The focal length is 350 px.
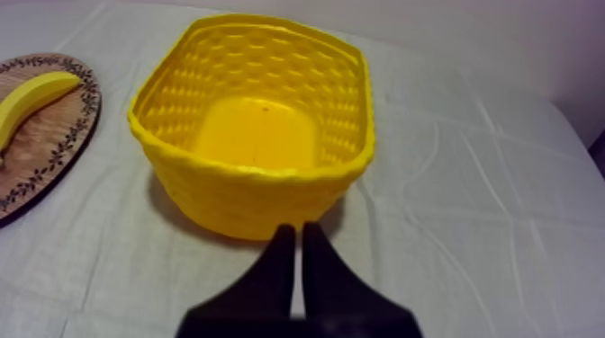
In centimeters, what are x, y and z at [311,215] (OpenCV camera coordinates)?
(-0.1, 3.4, 26.5)

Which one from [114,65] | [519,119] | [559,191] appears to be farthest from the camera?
[519,119]

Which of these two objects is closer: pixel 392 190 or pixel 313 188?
pixel 313 188

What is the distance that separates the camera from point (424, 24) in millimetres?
596

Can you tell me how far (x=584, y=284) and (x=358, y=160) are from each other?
1.239ft

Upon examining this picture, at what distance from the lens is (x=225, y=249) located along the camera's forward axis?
281 millimetres

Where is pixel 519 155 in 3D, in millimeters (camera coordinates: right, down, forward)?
(328, -24, 487)

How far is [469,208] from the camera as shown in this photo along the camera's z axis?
1.249 feet

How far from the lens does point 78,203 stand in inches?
10.59

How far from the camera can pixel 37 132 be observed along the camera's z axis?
300mm

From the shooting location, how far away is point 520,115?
583mm

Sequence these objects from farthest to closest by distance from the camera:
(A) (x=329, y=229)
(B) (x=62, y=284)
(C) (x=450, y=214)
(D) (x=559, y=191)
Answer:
(D) (x=559, y=191), (C) (x=450, y=214), (A) (x=329, y=229), (B) (x=62, y=284)

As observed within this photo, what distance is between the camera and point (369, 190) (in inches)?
14.30

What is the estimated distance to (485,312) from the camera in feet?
0.956

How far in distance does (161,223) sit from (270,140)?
0.487ft

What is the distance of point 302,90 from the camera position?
0.401 metres

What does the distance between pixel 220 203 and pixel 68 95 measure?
280 mm

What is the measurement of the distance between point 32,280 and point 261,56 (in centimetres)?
32.6

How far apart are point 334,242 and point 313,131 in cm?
13.9

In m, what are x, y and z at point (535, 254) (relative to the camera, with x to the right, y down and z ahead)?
(0.271, 0.103, 0.355)

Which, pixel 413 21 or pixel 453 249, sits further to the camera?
pixel 413 21

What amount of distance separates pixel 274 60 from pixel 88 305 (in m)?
0.312

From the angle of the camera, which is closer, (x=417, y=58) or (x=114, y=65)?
(x=114, y=65)
